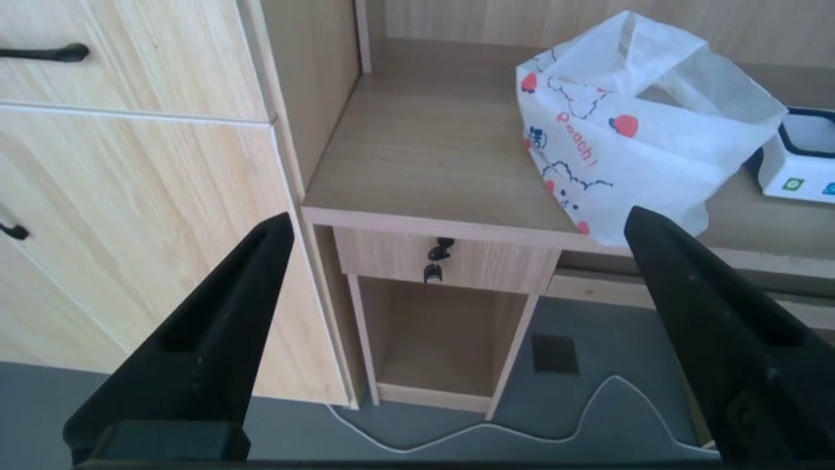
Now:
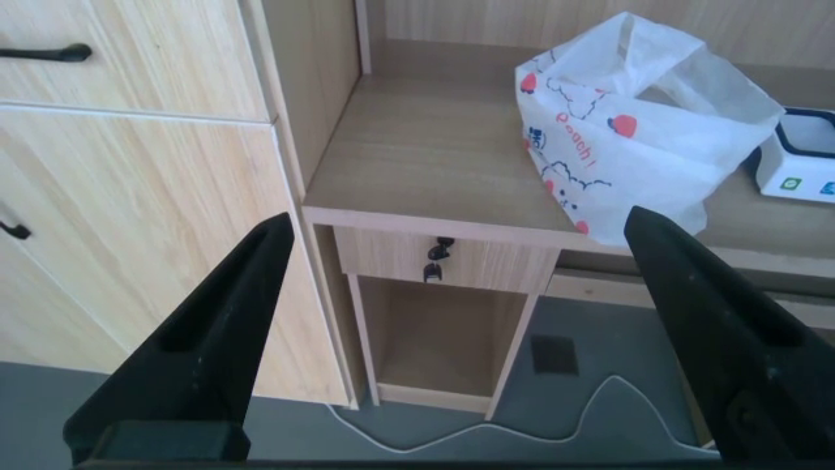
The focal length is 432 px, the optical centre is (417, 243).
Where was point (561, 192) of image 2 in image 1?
[562, 192]
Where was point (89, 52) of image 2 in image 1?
[86, 52]
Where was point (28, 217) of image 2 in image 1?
[26, 218]
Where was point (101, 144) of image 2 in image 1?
[99, 144]
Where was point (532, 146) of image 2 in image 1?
[533, 146]
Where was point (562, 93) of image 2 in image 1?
[563, 92]
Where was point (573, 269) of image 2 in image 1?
[574, 270]
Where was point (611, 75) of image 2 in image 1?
[612, 74]
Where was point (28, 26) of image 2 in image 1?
[24, 26]
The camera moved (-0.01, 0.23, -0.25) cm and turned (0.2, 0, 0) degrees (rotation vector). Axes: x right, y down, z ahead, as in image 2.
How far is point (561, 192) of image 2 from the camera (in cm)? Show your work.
Match in image 1: (562, 192)
Lens distortion: small
Corrected for the turn = (562, 192) rotated by (-0.2, 0, 0) degrees = (562, 194)
Disparity in y = 194 - 192 = 2 px, too small to triangulate
Depth ~ 49.5 cm
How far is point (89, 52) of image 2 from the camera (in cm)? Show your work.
Match in image 1: (86, 52)
Lens distortion: small
Corrected for the turn = (86, 52) rotated by (-0.2, 0, 0) degrees = (87, 54)
Disparity in x = 87 - 89 = -2 px, too small to triangulate
Depth ~ 38.4 cm
